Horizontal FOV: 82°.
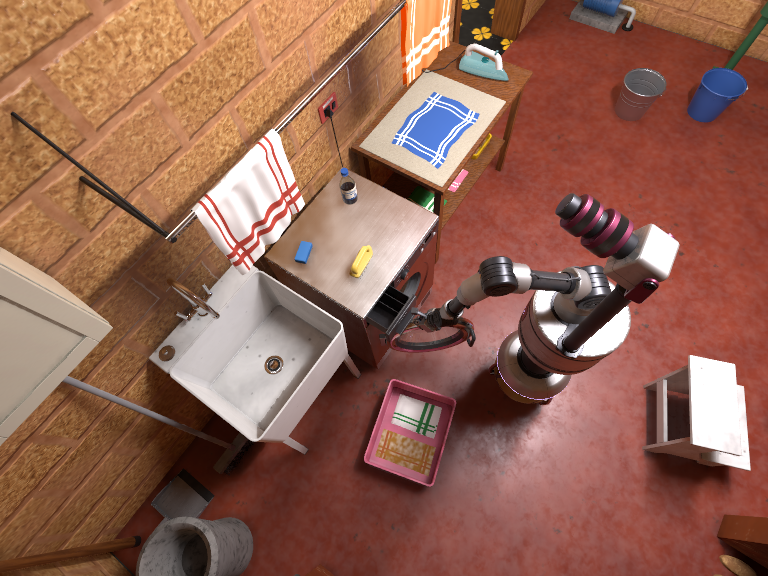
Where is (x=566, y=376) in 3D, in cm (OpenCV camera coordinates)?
(87.6, 42.5, 210.2)

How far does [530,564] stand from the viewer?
211.9 centimetres

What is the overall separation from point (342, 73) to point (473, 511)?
220.7 centimetres

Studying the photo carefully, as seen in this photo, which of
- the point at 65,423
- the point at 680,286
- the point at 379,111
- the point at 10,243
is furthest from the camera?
the point at 680,286

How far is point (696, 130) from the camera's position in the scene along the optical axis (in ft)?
10.376

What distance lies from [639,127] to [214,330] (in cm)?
322.0

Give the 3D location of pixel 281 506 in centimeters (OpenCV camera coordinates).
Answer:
(-53.8, 114.7, 229.9)

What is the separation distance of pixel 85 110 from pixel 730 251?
3.363 meters

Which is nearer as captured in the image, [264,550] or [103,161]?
[103,161]

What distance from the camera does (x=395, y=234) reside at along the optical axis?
1.964 meters

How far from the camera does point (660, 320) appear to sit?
2.587m

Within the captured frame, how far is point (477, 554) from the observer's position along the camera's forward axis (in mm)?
2151

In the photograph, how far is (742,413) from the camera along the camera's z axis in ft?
6.929

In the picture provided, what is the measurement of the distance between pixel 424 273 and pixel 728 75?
270.0 cm

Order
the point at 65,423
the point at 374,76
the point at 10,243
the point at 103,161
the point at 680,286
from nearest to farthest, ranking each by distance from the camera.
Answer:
the point at 10,243 → the point at 103,161 → the point at 65,423 → the point at 374,76 → the point at 680,286

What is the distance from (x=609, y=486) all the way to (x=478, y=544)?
0.734 m

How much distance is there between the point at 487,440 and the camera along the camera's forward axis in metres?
2.369

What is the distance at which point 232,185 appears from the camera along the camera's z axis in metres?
1.167

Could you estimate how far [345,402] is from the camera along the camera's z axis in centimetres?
250.5

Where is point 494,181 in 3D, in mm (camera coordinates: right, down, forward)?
(779, -751, 3089)

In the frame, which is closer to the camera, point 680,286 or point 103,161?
point 103,161

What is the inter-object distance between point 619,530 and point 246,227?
2252mm

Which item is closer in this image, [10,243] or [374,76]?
[10,243]
